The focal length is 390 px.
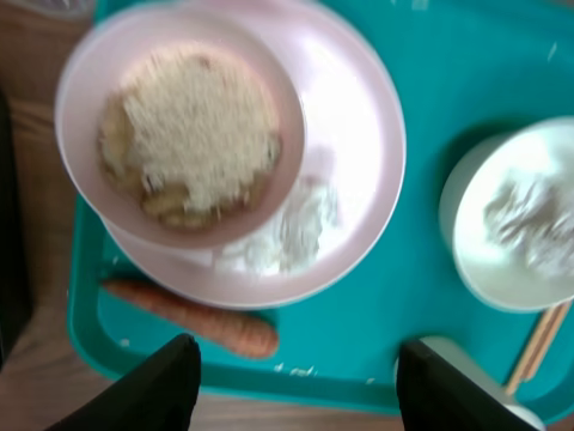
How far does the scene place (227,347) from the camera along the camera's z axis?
10.27 inches

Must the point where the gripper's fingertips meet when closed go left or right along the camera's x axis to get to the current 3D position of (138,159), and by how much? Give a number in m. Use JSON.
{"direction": "left", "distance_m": 0.083}

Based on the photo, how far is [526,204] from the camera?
251 mm

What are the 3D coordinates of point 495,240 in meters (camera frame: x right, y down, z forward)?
(0.148, 0.017, 0.270)

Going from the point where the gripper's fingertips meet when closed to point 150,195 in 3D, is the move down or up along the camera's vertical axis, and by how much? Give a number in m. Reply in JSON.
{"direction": "up", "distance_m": 0.045}

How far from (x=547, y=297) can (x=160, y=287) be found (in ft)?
0.837

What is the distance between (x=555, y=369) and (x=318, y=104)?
0.999 ft

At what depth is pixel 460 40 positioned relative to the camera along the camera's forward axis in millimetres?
237

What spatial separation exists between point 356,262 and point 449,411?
0.214m

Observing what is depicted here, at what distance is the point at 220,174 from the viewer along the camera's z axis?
22.1 cm

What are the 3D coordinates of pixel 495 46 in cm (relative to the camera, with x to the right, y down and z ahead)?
(13.2, -10.7, 24.0)

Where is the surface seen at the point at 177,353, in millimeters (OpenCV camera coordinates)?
(-23, 29, 81)

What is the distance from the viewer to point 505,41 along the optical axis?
23.9 cm

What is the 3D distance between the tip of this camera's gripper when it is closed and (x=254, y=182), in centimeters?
14.3

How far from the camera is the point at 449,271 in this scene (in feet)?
0.936

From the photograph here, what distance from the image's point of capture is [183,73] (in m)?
0.217

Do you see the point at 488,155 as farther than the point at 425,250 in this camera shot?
No

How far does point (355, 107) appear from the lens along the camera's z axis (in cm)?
23.1

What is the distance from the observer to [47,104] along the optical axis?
232mm

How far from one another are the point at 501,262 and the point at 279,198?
0.586ft

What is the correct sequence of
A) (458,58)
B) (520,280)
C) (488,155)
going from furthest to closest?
(520,280) > (458,58) > (488,155)

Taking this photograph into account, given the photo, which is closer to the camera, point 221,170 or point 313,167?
point 221,170

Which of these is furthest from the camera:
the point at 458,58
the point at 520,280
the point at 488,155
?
the point at 520,280

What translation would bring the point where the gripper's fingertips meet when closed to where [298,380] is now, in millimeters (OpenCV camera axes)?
(7, 93, 205)

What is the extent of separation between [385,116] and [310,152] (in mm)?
50

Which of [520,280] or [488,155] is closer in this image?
[488,155]

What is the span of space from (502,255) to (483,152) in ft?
0.304
